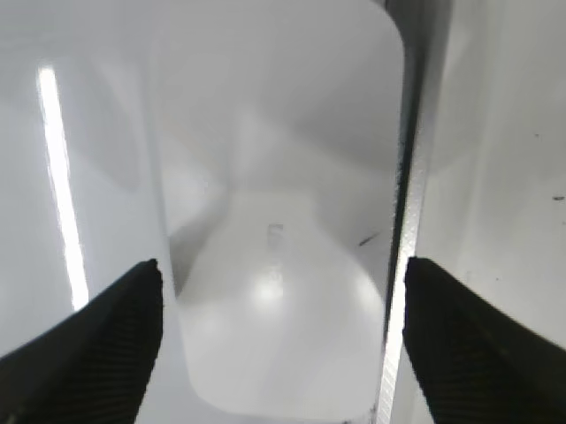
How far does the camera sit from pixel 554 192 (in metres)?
0.143

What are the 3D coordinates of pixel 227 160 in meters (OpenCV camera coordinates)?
(-0.017, -0.010, 0.127)

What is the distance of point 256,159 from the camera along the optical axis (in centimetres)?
12.5

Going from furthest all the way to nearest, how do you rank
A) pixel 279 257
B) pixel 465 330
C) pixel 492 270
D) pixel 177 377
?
pixel 177 377 > pixel 492 270 > pixel 279 257 > pixel 465 330

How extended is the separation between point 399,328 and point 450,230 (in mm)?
43

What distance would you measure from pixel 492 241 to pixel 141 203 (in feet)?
0.410

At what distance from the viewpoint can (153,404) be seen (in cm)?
19.2

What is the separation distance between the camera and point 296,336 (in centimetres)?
14.1

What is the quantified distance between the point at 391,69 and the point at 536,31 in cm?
4.9

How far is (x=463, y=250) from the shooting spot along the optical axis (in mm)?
155

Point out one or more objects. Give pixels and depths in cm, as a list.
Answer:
- eraser (279,291): 13.7 cm

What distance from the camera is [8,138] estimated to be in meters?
0.154

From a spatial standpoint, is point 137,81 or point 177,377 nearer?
point 137,81

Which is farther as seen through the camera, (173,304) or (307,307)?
(173,304)

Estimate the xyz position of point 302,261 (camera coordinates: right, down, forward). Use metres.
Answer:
(0.005, 0.020, 0.133)

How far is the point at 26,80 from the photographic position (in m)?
0.145

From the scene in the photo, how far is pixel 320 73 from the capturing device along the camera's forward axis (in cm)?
11.6

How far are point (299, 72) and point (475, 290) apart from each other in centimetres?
10.4
